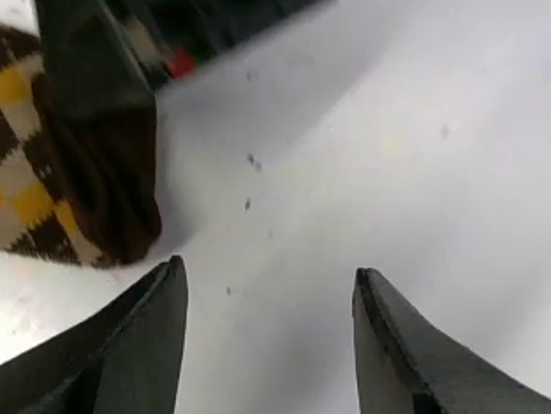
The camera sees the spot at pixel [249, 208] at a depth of 9.9 inches.
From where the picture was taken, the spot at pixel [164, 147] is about 9.8 inches away.
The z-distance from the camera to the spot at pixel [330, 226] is 10.0 inches.
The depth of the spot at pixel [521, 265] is 10.3 inches.
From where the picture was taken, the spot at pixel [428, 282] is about 10.0 inches away.
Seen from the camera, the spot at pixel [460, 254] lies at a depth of 10.2 inches.
